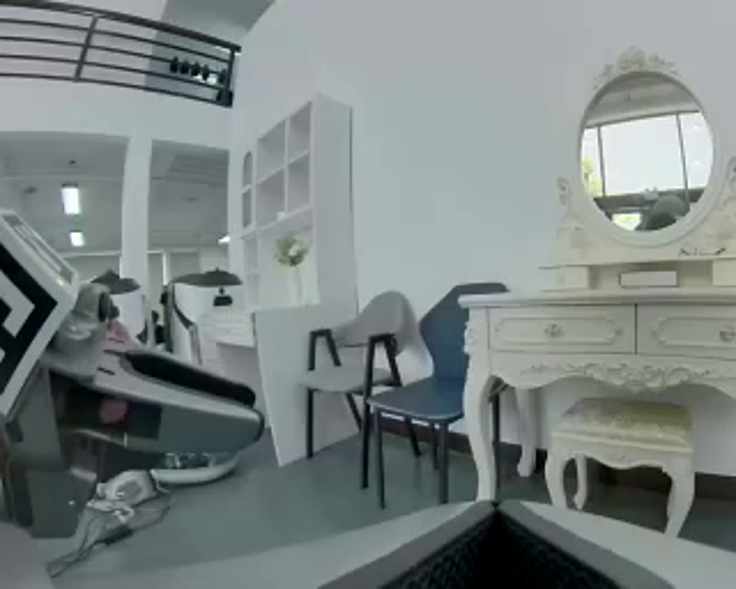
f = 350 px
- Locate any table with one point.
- <663, 334>
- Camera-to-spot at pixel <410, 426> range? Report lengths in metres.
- around 1.66 meters
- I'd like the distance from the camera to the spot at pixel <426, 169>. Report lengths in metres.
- around 1.61 meters
